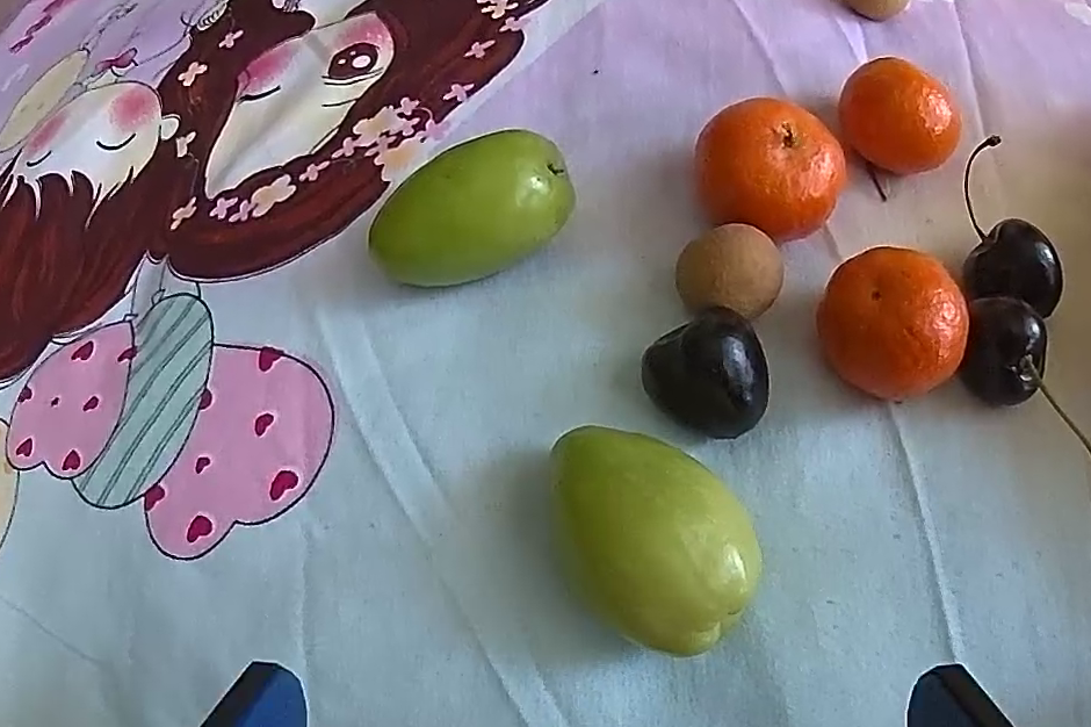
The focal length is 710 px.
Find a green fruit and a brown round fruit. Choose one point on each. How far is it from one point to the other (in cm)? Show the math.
Green fruit: pixel (662, 551), depth ≈ 13.3 cm
Brown round fruit: pixel (725, 267), depth ≈ 16.1 cm
Offset in the image plane ≈ 6.5 cm
Depth offset = 16.1 - 13.3 = 2.8 cm
Straight-line distance = sqrt(offset in the image plane^2 + depth offset^2) = sqrt(6.5^2 + 2.8^2) = 7.1 cm
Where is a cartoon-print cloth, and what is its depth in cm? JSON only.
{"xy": [132, 436], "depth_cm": 18.2}
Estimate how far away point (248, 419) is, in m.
0.179
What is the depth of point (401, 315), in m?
0.186
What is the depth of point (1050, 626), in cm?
14.2
